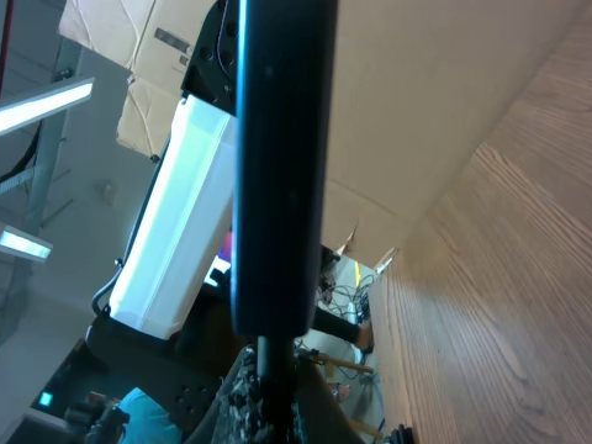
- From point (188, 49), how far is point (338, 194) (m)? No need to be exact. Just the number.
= 0.43
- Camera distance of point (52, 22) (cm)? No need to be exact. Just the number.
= 328
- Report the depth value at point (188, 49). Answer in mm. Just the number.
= 740
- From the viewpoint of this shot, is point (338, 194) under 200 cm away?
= Yes
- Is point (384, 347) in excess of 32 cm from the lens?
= Yes
